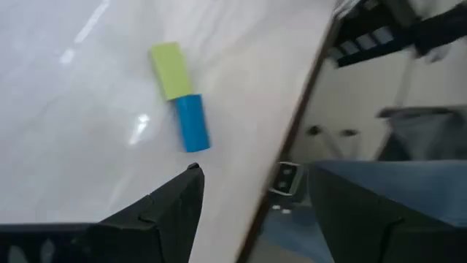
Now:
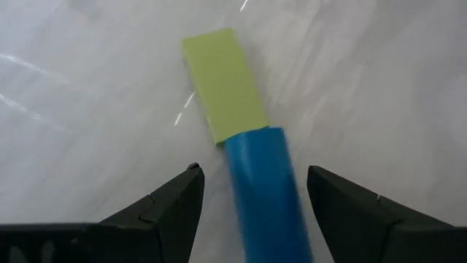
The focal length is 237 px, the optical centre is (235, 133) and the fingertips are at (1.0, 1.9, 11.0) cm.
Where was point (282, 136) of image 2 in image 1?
[199, 100]
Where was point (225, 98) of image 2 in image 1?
[172, 80]
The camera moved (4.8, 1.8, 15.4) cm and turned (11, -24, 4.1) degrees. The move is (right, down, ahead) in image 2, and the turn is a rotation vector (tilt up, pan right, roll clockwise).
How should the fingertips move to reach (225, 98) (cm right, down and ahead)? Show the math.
Same point in image 1: (172, 80)
Lens distortion: small
Without the rotation = (172, 80) rotated by (-11, 24, -4.1) degrees = (272, 129)
Shift in x = 272 - 225 = 47 px
Pixels from centre = 272 - 235 = 37 px
Depth = (focal length * move right - pixels from centre * move ahead) / shift = (237 * 4.8 - 37 * 15.4) / 47 = (1137.6 - 569.8) / 47 = 567.8 / 47 = 12.1 cm
Right of the camera = (x - centre x) * depth / focal length = (225 - 235) * 12.1 / 237 = -0.5 cm
Down from the camera = (y - centre y) * depth / focal length = (98 - 133) * 12.1 / 237 = -1.8 cm
From the fingertips = (right, down, depth) - fingertips = (-0.5, -1.8, 12.1) - (1.0, 1.9, 11.0) = (-1.5, -3.7, 1.1) cm
Would closing now pinch that exact spot? no
